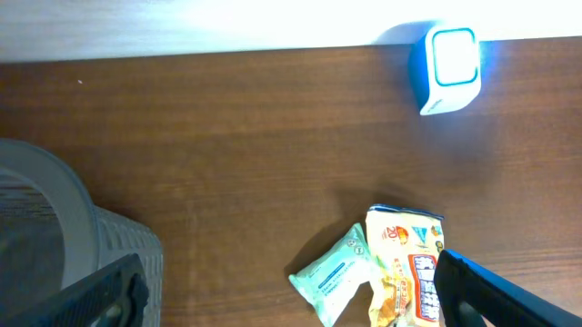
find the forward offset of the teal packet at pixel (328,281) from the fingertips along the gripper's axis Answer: Looks like 230 millimeters.
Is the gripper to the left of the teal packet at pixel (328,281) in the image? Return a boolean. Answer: True
